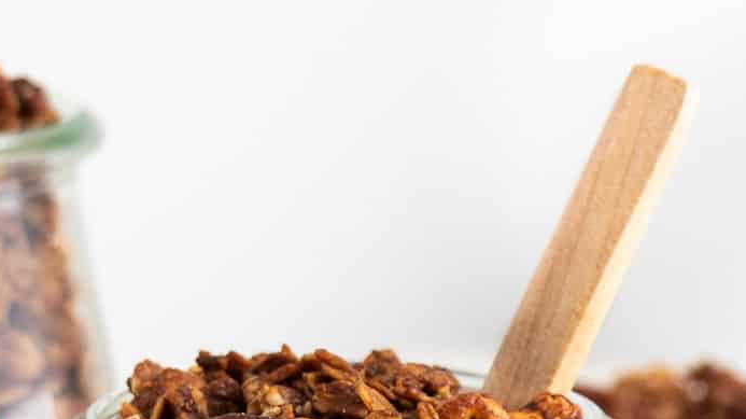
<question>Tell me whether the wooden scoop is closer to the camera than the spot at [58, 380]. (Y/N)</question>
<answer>Y.</answer>
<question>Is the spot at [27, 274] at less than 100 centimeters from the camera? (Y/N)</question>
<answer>Y.</answer>
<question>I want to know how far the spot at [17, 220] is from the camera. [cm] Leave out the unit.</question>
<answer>58.2</answer>
